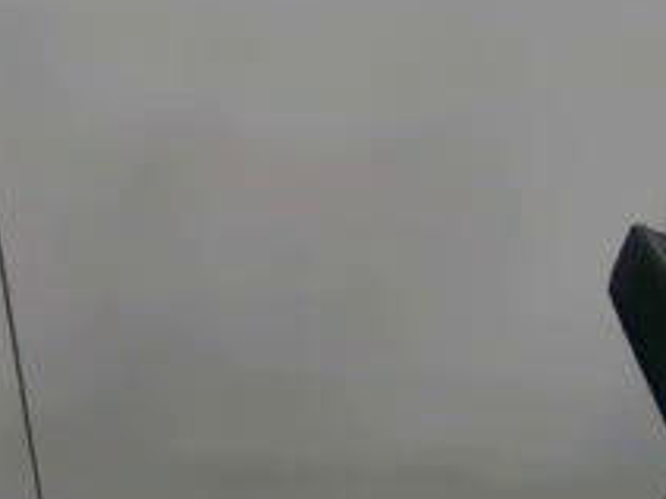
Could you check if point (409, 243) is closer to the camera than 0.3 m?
Nope.
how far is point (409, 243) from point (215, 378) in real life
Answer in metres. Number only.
0.135
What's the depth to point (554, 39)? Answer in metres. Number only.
0.461
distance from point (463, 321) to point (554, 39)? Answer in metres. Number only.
0.167
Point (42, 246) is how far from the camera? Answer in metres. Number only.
0.488
